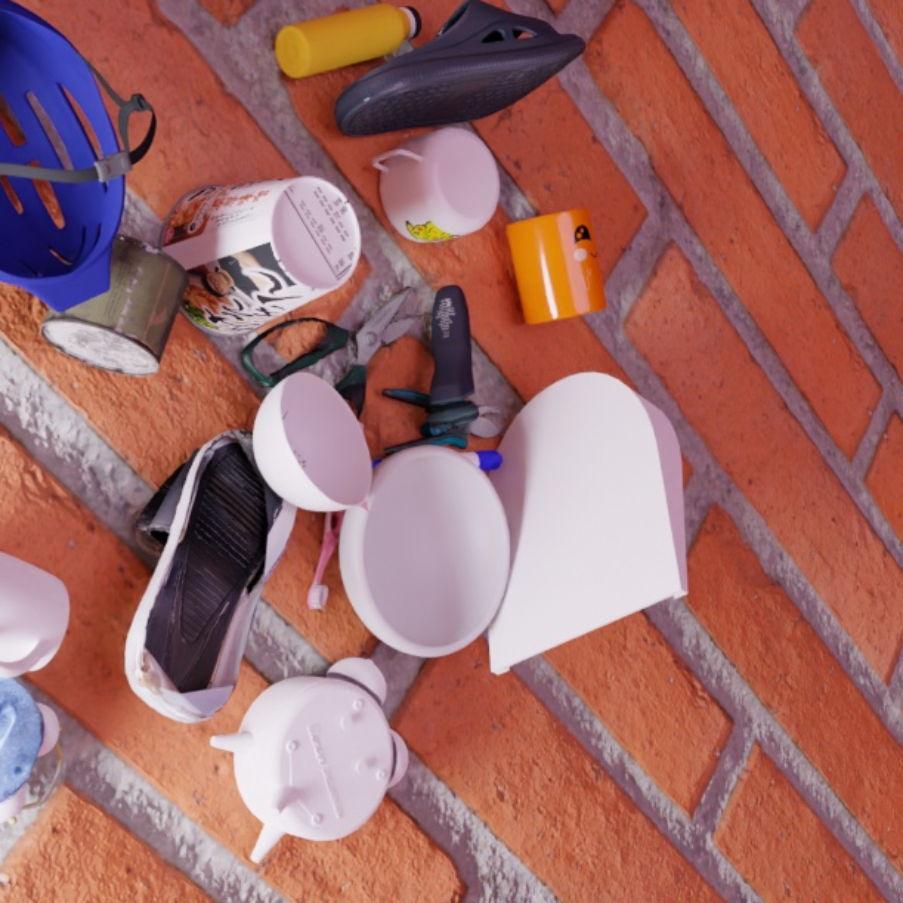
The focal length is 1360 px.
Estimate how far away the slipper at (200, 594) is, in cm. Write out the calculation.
Edge pixels: (250, 433), (150, 707)
True size parallel to the image plane ≈ 21.9 cm
Size in the image = √((250 - 150)² + (707 - 433)²) = 292 px
Distance = focal length × true size / size in the image = 1360 × 21.9 / 292 = 102.0 cm
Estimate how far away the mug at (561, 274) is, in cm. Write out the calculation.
Edge pixels: (545, 214), (567, 318)
True size parallel to the image plane ≈ 10.1 cm
Size in the image = √((567 - 545)² + (318 - 214)²) = 106 px
Distance = focal length × true size / size in the image = 1360 × 10.1 / 106 = 129.6 cm
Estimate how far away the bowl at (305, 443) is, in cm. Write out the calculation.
Edge pixels: (310, 374), (311, 512)
True size parallel to the image plane ≈ 10.9 cm
Size in the image = √((311 - 310)² + (512 - 374)²) = 138 px
Distance = focal length × true size / size in the image = 1360 × 10.9 / 138 = 107.4 cm
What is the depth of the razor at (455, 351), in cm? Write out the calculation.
Edge pixels: (447, 285), (454, 433)
True size parallel to the image plane ≈ 13.2 cm
Size in the image = √((454 - 447)² + (433 - 285)²) = 148 px
Distance = focal length × true size / size in the image = 1360 × 13.2 / 148 = 121.3 cm
